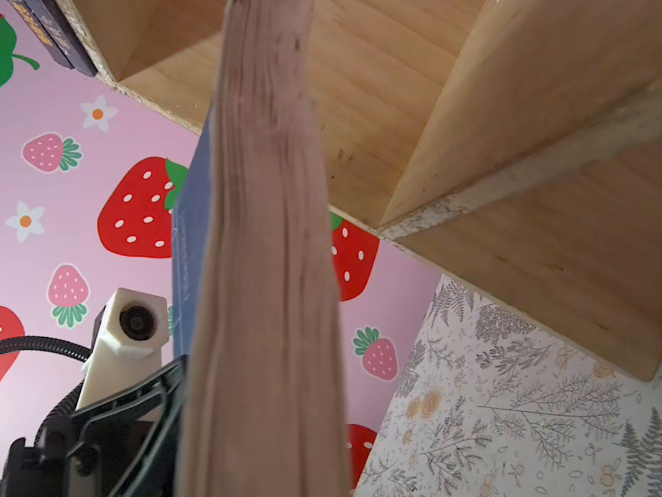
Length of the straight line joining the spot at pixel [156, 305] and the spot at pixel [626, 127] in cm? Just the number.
21.1
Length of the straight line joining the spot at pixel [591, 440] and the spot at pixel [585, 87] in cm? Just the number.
29.5
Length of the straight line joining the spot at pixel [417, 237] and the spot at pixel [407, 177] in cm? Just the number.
4.1
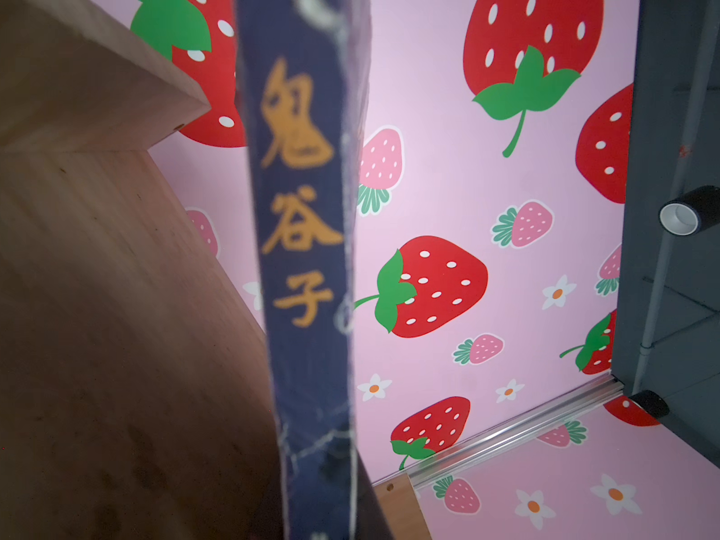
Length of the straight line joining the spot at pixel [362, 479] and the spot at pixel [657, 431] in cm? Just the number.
83.7
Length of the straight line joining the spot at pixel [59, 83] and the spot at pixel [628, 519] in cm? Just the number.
84.1
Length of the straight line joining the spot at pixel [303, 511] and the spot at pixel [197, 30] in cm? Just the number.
36.9
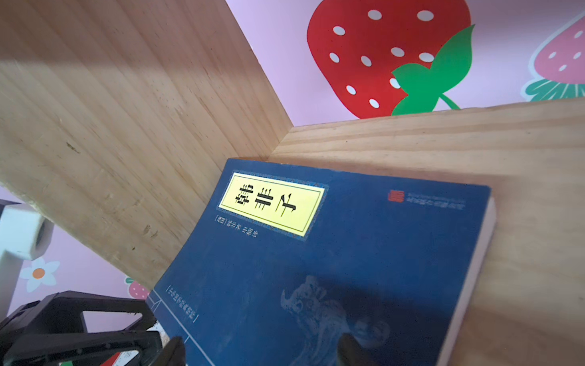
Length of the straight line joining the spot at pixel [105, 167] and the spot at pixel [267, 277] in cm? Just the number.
13.2
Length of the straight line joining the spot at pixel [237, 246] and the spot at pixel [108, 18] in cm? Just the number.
16.5
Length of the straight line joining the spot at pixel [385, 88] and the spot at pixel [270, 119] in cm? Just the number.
18.1
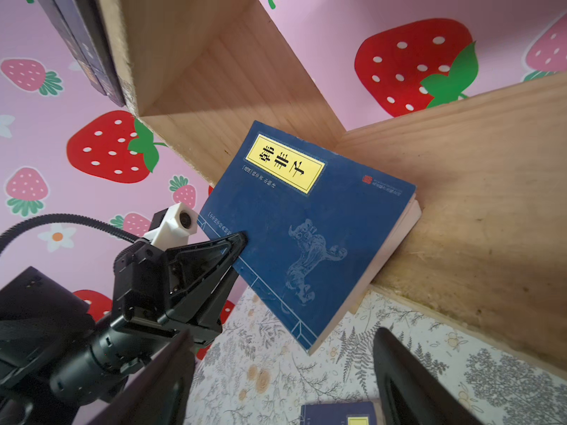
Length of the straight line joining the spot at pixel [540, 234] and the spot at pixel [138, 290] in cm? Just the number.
26.4
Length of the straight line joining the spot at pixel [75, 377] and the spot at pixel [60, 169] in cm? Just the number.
51.9
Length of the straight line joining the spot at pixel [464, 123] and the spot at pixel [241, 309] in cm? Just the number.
62.6
